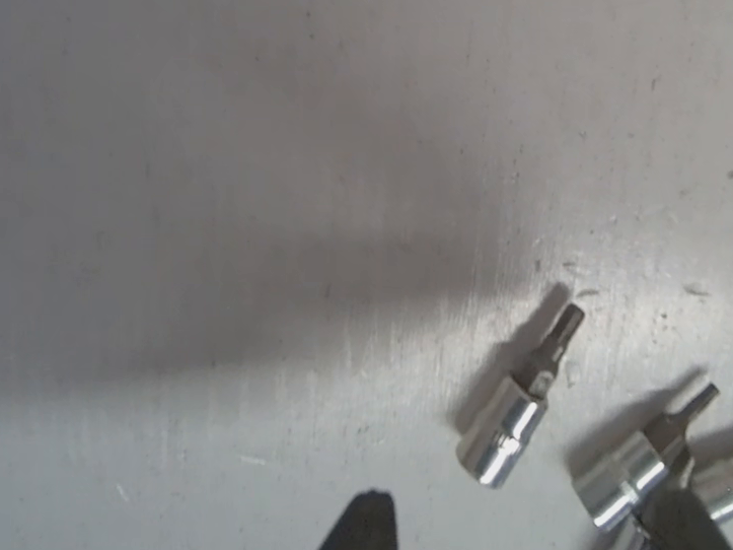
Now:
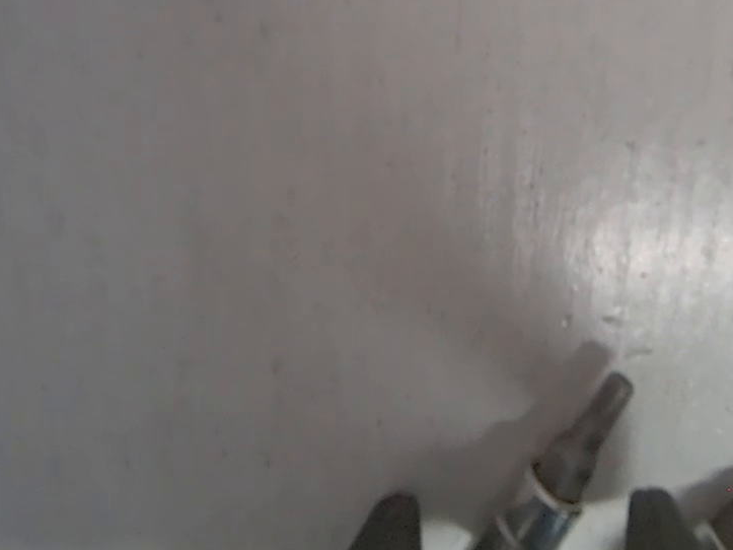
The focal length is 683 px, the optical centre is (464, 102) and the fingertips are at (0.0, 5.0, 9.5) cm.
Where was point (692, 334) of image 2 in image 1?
[628, 279]
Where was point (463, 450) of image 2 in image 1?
[460, 361]
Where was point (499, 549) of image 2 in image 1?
[485, 440]
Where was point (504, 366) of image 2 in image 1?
[492, 298]
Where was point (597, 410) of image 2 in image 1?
[559, 332]
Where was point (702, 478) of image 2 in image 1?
[637, 398]
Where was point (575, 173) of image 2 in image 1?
[545, 153]
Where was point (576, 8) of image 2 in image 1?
[546, 39]
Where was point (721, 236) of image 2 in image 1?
[646, 205]
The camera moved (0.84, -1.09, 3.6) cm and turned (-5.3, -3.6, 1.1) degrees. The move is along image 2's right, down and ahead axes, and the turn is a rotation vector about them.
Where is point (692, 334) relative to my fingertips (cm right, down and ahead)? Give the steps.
Same point in image 1: (628, 279)
Lens distortion: small
Without the rotation = (628, 279) rotated by (5.3, 3.6, -1.1) degrees = (673, 212)
Shift in y = 212 − 334 = -122 px
Pixels from centre = 212 − 102 = 110 px
Depth = (focal length × move down − pixels from centre × move ahead) / shift = (683 × (-1.09) − 110 × 3.6) / (-122) = (-744.47 − 396) / (-122) = -1140.47 / (-122) = 9.3 cm
Right of the camera ≈ 3.1 cm
Down from the camera ≈ 3.0 cm
Offset = (right, down, depth) − fingertips = (3.1, 3.0, 9.3) − (0.0, 5.0, 9.5) = (3.1, -2.0, -0.2) cm
Between the fingers? no
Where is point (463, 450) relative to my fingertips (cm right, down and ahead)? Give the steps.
Same point in image 1: (460, 361)
Lens distortion: small
Without the rotation = (460, 361) rotated by (5.3, 3.6, -1.1) degrees = (507, 291)
Shift in y = 291 − 450 = -159 px
Pixels from centre = 291 − 102 = 189 px
Depth = (focal length × move down − pixels from centre × move ahead) / shift = (683 × (-1.09) − 189 × 3.6) / (-159) = (-744.47 − 680.4) / (-159) = -1424.87 / (-159) = 9.0 cm
Right of the camera ≈ 0.0 cm
Down from the camera ≈ 4.3 cm
Offset = (right, down, depth) − fingertips = (0.0, 4.3, 9.0) − (0.0, 5.0, 9.5) = (0.0, -0.7, -0.5) cm
Between the fingers? yes
